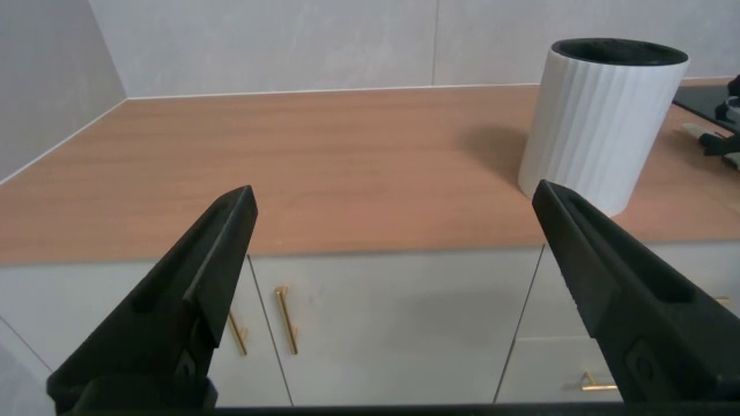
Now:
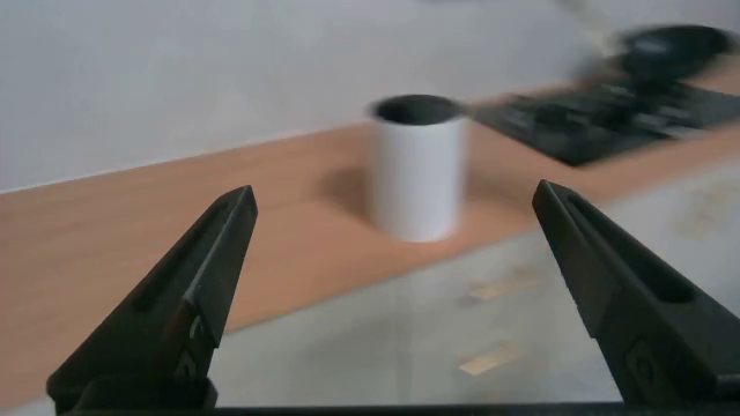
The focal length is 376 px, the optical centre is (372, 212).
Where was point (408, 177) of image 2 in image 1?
[583, 131]
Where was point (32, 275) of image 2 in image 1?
[192, 162]
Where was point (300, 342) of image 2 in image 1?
[407, 289]
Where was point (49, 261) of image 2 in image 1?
[206, 154]
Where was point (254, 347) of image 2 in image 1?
[362, 277]
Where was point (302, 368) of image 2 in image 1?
[401, 317]
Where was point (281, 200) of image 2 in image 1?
[420, 144]
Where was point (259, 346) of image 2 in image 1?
[367, 278]
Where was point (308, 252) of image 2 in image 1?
[438, 197]
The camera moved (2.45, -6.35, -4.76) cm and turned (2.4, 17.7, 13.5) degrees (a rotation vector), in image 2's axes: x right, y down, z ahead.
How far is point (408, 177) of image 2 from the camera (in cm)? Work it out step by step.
In image 1: (583, 131)
Lens distortion: small
Without the rotation = (583, 131) rotated by (-2.4, -17.7, -13.5) degrees = (430, 126)
Parallax in y = 126 - 177 = -51 px
Pixels from centre = 126 - 212 = -86 px
Depth = (focal length * move down - pixels from centre * move ahead) / parallax = (376 * (-6.35) - (-86) * (-4.76)) / (-51) = (-2387.6 - 409.36) / (-51) = -2796.96 / (-51) = 54.8 cm
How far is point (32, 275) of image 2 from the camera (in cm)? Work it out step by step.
In image 1: (192, 162)
Lens distortion: too large to triangulate
Estimated depth: about 57.3 cm
